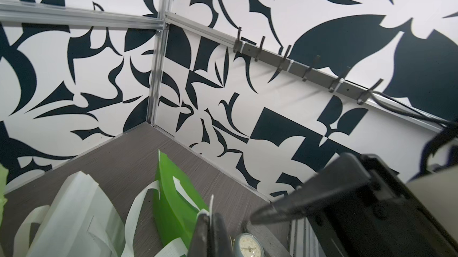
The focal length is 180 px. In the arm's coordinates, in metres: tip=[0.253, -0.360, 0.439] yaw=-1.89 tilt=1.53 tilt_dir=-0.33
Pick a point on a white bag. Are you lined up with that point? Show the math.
White bag: at (79, 253)
Where the gripper would land if lowered straight down: (206, 224)
Error right in the picture ≈ -0.118 m
Error up in the picture ≈ 0.068 m, ignoring height (the point only appears below the landing spot because of the viewpoint)
Picture right, in the arm's axes = (cos(yaw), sin(yaw)) = (cos(-1.89), sin(-1.89)) = (-0.314, -0.949)
Picture up, in the arm's axes = (-sin(yaw), cos(yaw)) = (0.949, -0.314)
Move = error right * picture right + error up * picture up = -0.118 * (-0.314, -0.949) + 0.068 * (0.949, -0.314) = (0.102, 0.091) m
New position = tip + move = (0.253, -0.360) + (0.102, 0.091) = (0.355, -0.269) m
Length of the move = sqrt(0.102^2 + 0.091^2) = 0.137 m
Lined up (within 0.02 m)? 0.137 >= 0.02, so no
